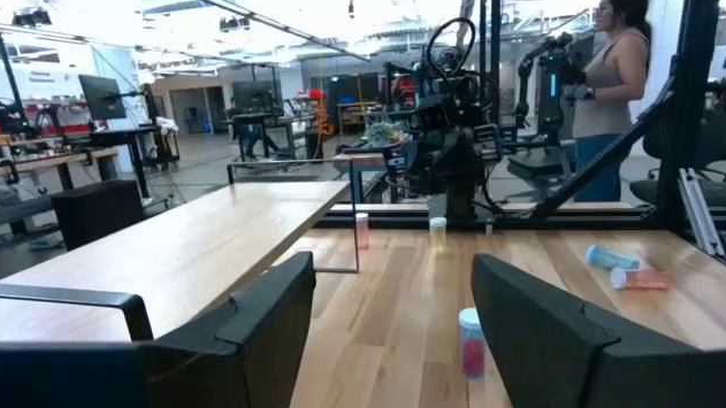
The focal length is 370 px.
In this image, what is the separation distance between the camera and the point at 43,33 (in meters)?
3.87

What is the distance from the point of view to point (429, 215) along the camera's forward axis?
2.503 ft

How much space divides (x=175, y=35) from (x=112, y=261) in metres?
4.84

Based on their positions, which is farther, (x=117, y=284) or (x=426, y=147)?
(x=426, y=147)

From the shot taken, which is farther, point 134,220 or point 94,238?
point 134,220

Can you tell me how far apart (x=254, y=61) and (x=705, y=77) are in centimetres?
437.1

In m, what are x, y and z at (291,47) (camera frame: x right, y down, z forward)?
(-0.809, -1.772, 4.224)

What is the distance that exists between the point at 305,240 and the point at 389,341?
367 millimetres

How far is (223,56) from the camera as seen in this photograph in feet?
14.13

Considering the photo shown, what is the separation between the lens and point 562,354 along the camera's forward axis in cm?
6.8

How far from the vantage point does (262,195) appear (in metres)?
0.50

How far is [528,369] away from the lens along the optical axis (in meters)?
0.08

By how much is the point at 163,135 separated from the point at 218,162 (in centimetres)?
67.3

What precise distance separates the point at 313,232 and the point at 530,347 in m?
0.72

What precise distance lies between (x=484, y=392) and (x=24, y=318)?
0.35m

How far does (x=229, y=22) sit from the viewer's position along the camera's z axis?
13.754 feet

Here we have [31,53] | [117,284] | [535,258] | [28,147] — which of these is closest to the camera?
[117,284]

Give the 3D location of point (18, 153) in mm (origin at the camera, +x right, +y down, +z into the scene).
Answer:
(-2793, -411, 3018)

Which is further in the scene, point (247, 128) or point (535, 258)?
point (247, 128)

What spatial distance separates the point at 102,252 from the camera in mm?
333

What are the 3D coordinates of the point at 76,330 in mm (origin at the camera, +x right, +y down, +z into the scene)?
(-171, 76, 221)

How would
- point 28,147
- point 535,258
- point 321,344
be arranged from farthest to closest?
1. point 28,147
2. point 535,258
3. point 321,344

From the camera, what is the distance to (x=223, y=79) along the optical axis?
4.41m
